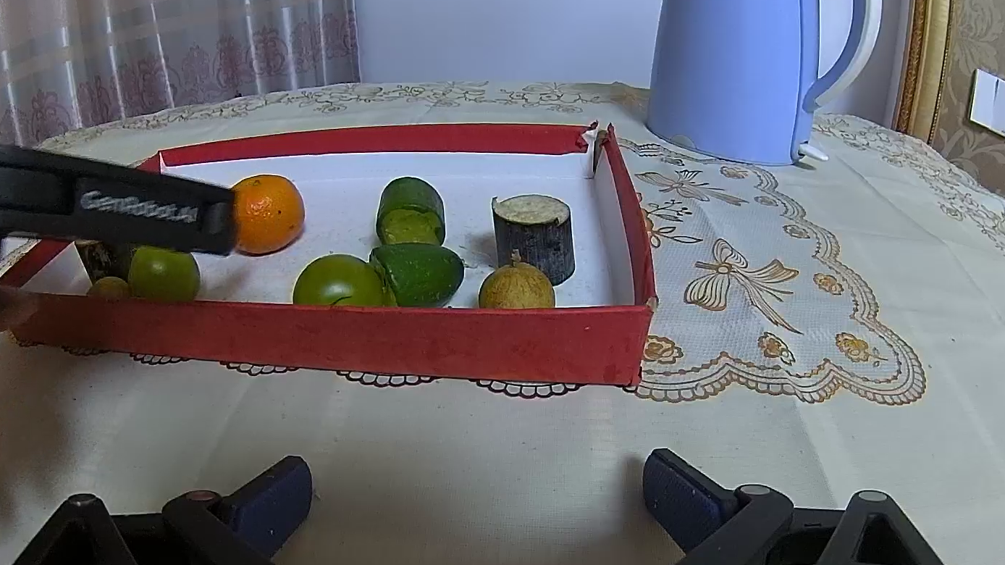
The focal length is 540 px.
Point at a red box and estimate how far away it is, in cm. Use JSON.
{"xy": [561, 345], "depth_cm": 17.5}
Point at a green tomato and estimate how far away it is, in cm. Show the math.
Pixel: (331, 279)
Opposite edges: (298, 278), (382, 280)
Span in the image = √((382 - 298)² + (280 - 278)²) = 84 px
Real span ≈ 3.2 cm
Distance = focal length × real span / span in the image = 540 × 3.2 / 84 = 20.6 cm
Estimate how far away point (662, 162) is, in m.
0.373
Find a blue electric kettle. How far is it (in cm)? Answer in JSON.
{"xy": [738, 90], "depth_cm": 36.2}
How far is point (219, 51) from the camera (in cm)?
94.2
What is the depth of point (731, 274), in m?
0.244
